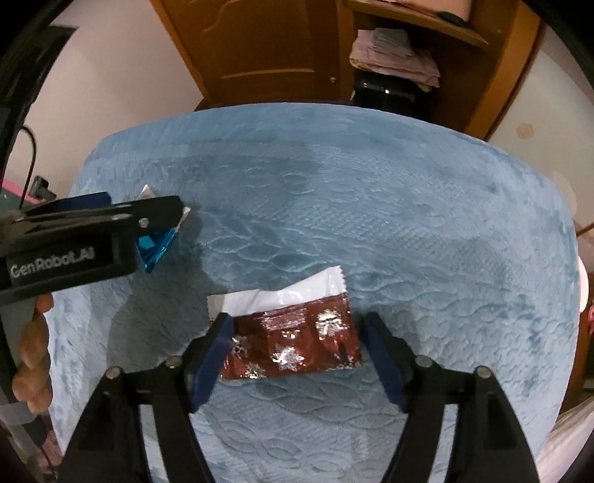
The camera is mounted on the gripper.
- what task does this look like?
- Looks like picking up or placing small wrapped packets with grippers.
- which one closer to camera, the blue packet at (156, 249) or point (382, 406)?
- point (382, 406)
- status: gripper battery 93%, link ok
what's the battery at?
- 93%
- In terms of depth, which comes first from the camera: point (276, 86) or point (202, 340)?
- point (202, 340)
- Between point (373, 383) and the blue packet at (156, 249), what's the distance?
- 165 millimeters
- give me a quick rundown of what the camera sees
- A dark gripper reaches over a surface covered in light blue textured fabric, with a shiny wrapper between its jaws. Another dark arm labelled GenRobotLAB comes in from the left, with a hand below it and a small shiny item near its tip. Wooden furniture with folded cloth on a shelf is in the background.
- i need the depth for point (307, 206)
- 141 millimeters
